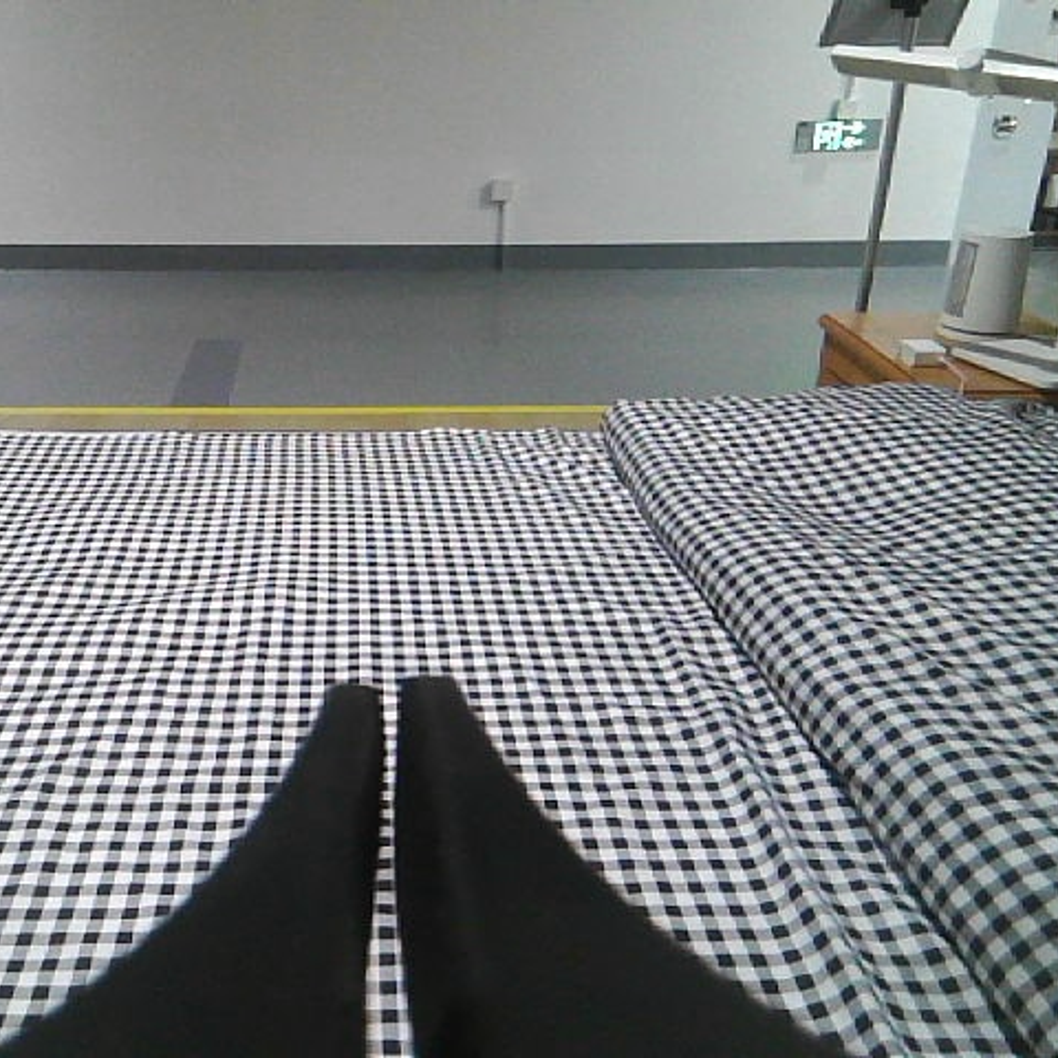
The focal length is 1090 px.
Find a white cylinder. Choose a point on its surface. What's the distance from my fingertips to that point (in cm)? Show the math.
Where the fingertips would meet: pixel (391, 756), depth ≈ 12.0 cm
White cylinder: pixel (990, 263), depth ≈ 186.0 cm
Forward = object depth - fingertip depth = 186.0 - 12.0 = 174.0 cm
Right of the fingertips ≈ 101.8 cm
Down from the fingertips ≈ -40.5 cm
Total distance = √(forward² + right² + down²) = √(174.0² + 101.8² + (-40.5)²) = 205.6 cm
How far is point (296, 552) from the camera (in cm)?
118.0
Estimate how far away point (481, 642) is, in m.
1.01
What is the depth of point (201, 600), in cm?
108.4
